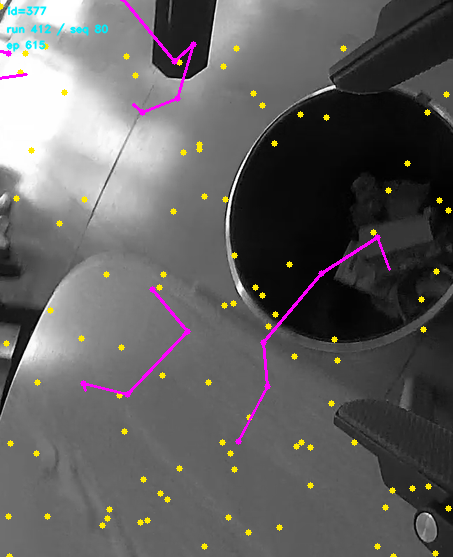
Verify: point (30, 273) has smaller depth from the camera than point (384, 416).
Nope.
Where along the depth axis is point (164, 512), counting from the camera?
18.6 cm.
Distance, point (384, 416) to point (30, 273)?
130.0 cm.
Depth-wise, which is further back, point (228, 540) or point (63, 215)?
Point (63, 215).
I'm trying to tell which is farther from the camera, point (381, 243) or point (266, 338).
Point (381, 243).
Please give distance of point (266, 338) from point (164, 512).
10.3 cm.
